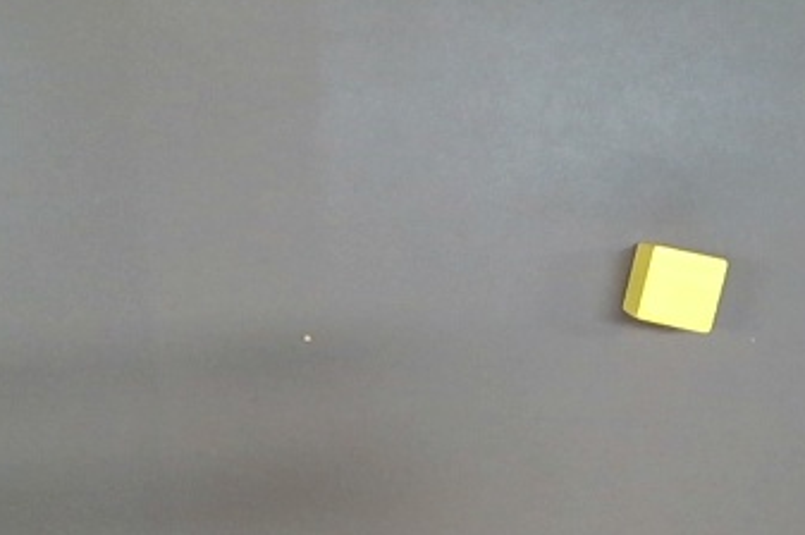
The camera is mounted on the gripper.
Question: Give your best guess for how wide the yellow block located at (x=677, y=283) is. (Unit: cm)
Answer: Approx. 6.1 centimetres.

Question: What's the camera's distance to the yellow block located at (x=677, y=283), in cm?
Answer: Approx. 60.0 centimetres.

